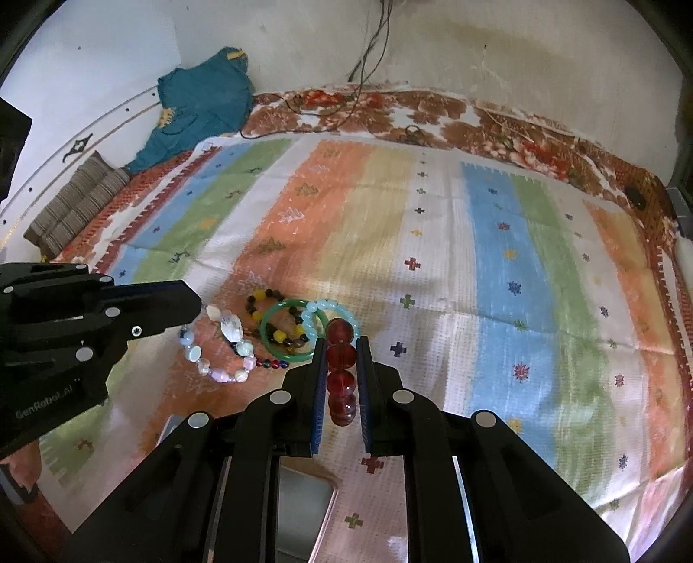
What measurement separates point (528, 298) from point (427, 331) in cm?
15.4

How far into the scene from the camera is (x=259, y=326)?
0.936 ft

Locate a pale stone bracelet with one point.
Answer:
[216, 347]

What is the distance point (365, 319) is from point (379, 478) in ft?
0.534

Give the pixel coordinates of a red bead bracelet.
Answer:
(342, 373)

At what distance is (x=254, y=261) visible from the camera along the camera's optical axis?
345 mm

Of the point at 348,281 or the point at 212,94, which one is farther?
the point at 212,94

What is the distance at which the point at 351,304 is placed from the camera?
11.64 inches

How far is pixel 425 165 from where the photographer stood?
0.486 metres

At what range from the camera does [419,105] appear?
63.8 centimetres

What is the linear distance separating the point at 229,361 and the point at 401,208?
12.72 inches

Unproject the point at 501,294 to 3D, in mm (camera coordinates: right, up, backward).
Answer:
(193, -14, -290)

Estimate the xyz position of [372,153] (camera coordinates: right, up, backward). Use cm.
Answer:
(5.6, 27.5, -51.5)

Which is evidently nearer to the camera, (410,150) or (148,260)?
(148,260)

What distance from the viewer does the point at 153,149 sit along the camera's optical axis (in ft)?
2.002

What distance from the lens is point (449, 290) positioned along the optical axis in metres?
0.297

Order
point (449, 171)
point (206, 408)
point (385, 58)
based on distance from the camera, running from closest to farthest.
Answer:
point (206, 408)
point (449, 171)
point (385, 58)

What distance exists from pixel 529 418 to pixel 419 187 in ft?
1.279

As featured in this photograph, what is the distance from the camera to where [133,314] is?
0.084 metres
